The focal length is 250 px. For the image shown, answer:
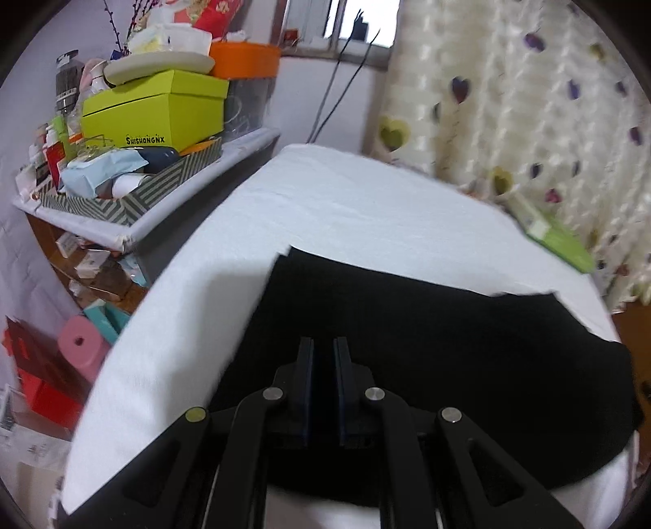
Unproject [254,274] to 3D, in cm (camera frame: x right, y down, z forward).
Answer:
(-5.0, -0.5, 18.3)

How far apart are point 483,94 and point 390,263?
1.403ft

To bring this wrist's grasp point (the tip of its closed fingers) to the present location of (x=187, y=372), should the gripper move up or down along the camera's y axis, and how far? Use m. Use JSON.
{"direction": "down", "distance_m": 0.019}

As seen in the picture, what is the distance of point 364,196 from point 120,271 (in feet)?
1.837

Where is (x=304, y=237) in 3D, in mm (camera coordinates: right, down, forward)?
(-15, -38, 222)

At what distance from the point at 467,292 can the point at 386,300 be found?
0.084 meters

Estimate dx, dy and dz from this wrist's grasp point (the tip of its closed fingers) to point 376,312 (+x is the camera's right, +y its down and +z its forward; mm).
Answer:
(38, -13, 37)

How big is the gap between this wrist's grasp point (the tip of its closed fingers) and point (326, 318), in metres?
0.029

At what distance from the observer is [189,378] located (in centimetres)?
12.1

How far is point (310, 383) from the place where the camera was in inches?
3.36

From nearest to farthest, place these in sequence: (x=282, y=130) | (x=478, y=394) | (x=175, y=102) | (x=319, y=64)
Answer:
(x=478, y=394) → (x=175, y=102) → (x=319, y=64) → (x=282, y=130)

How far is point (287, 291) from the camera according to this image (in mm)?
169

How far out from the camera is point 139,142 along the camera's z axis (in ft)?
0.843

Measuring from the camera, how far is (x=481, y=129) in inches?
14.14

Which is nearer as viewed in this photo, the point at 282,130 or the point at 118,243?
the point at 118,243

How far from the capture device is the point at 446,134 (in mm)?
424

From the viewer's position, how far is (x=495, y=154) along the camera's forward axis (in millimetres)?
434

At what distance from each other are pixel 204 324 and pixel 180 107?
0.997ft

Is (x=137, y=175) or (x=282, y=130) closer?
(x=137, y=175)

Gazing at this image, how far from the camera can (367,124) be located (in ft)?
1.630

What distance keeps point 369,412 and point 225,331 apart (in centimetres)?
10.7

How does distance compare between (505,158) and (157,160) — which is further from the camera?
(505,158)

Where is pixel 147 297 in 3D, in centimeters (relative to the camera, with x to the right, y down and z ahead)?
(-12.7, 1.3, 15.1)

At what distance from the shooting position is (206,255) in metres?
0.187

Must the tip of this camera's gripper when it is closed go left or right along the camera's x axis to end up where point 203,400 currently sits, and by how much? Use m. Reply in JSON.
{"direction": "left", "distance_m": 0.064}

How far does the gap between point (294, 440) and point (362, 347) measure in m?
0.091

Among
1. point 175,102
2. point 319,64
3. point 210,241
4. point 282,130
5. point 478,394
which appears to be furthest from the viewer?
point 282,130
